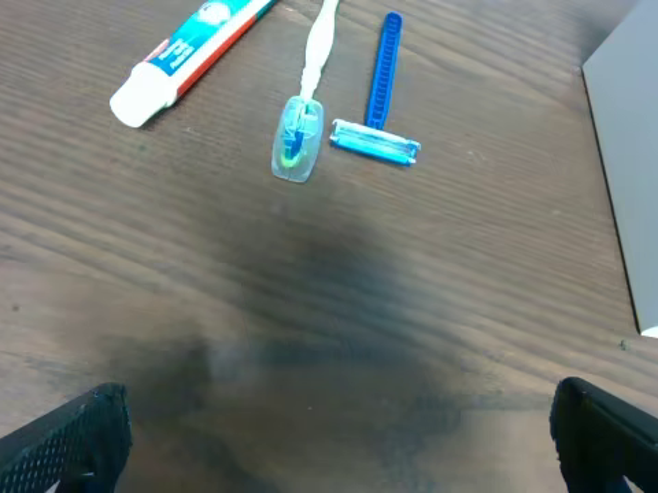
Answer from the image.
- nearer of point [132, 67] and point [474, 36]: Point [132, 67]
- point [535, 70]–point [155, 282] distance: 26.7 cm
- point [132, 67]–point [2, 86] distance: 5.7 cm
